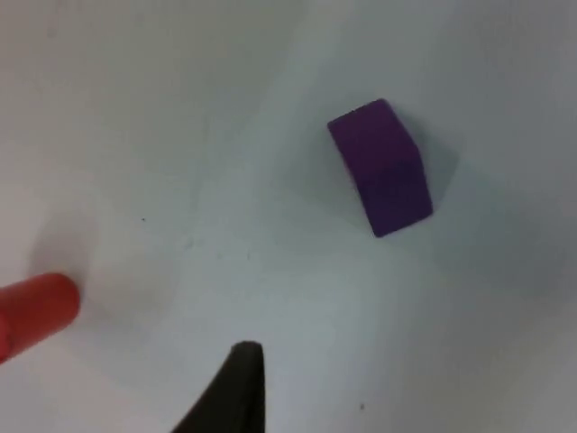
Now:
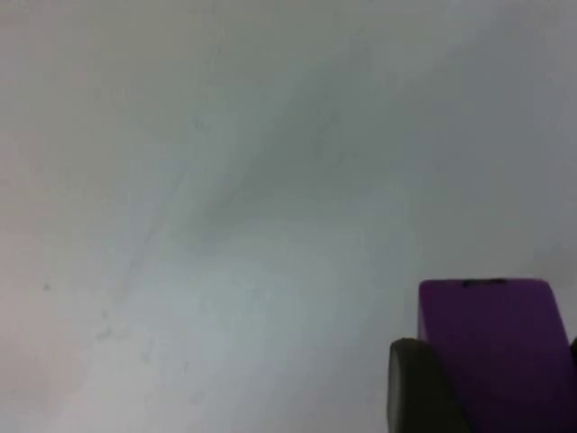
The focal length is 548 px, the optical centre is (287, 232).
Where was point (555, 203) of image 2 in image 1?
[480, 61]
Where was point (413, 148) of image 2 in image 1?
[361, 54]
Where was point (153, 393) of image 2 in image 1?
[237, 282]
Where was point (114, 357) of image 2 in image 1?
[204, 262]
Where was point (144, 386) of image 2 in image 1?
[230, 278]
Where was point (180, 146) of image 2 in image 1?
[207, 102]
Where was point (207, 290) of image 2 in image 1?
[252, 197]
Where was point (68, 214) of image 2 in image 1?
[151, 169]
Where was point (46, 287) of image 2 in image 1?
[149, 223]
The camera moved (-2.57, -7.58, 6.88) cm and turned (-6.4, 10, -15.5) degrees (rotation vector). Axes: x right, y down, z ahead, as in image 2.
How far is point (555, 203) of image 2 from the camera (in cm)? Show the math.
Same point in image 1: (480, 61)
Lens distortion: small
Corrected for the turn = (480, 61) rotated by (6.4, -10, 15.5) degrees = (429, 48)
Disparity in y = 48 - 203 = -155 px
Pixels from centre = 48 - 232 = -184 px
Depth = (focal length * move down - pixels from centre * move ahead) / disparity = (548 * (-7.58) - (-184) * 6.88) / (-155) = (-4153.84 - (-1265.92)) / (-155) = -2887.92 / (-155) = 18.6 cm
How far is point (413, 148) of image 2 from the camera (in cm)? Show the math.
Same point in image 1: (361, 54)
Lens distortion: small
Corrected for the turn = (361, 54) rotated by (6.4, -10, 15.5) degrees = (321, 2)
Disparity in y = 2 - 148 = -146 px
Pixels from centre = 2 - 232 = -230 px
Depth = (focal length * move down - pixels from centre * move ahead) / disparity = (548 * (-7.58) - (-230) * 6.88) / (-146) = (-4153.84 - (-1582.4)) / (-146) = -2571.44 / (-146) = 17.6 cm
